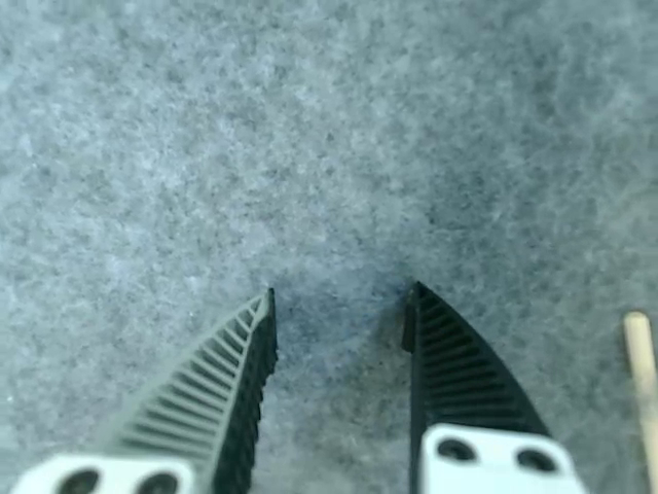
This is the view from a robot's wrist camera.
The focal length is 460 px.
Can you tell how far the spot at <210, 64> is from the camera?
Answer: 101 mm
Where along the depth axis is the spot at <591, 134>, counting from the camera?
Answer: 106 mm
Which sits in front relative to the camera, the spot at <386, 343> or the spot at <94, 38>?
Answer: The spot at <94, 38>
